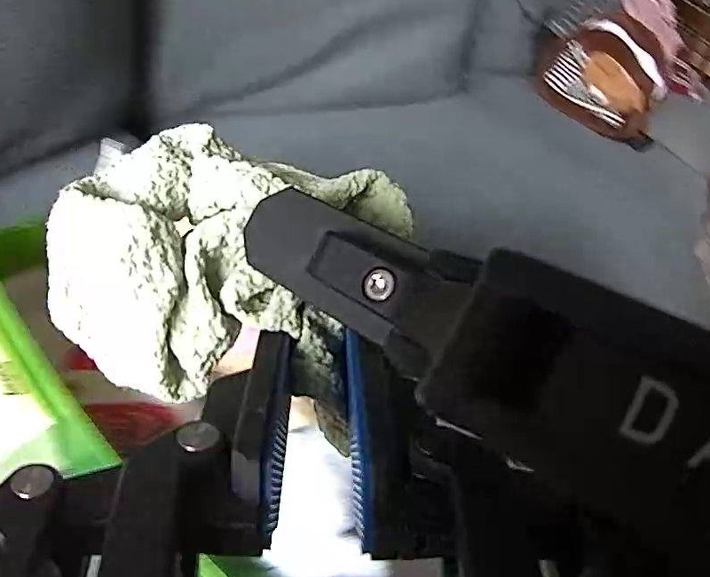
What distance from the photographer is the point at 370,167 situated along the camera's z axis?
1.862 feet

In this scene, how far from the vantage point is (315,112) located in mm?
625

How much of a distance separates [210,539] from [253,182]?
7.1 centimetres

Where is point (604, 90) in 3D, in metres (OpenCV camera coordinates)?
(0.537, -0.399, 1.013)

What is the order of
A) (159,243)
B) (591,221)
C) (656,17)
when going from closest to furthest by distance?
(159,243) < (591,221) < (656,17)

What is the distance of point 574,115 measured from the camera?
1.055m

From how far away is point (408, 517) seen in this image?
70 millimetres

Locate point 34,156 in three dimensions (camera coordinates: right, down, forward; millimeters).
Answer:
(-250, -94, 362)

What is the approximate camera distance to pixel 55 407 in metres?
0.189

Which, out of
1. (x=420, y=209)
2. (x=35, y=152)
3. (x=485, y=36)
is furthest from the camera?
(x=485, y=36)

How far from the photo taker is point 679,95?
119.0 centimetres

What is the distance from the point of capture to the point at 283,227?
0.306 feet

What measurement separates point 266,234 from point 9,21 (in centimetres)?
32.7

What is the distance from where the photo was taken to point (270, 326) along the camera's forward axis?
10.3 cm

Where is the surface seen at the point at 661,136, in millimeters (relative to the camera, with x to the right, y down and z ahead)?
(750, -338, 1135)

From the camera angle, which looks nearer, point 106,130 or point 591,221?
point 106,130

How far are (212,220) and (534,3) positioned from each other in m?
1.210

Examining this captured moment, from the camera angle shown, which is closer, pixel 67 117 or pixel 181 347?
pixel 181 347

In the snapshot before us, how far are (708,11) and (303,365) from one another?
144.13 inches

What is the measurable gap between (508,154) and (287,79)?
35.3cm

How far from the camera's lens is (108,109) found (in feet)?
1.357

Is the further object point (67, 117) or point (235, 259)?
point (67, 117)

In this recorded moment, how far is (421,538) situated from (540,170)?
0.761 m
